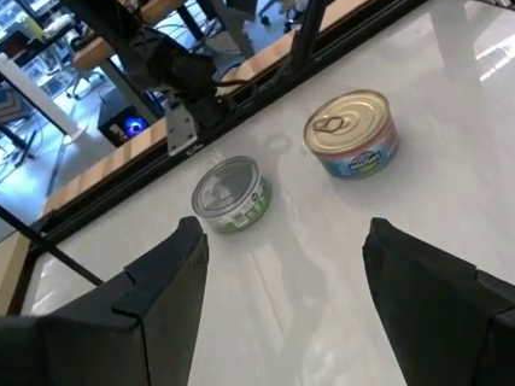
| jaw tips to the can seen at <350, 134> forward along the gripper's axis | 25.8 centimeters |
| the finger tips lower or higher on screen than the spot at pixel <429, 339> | higher |
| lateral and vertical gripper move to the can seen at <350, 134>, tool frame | right by 8.3 centimeters / down by 3.5 centimeters |
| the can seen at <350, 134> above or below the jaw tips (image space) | above |
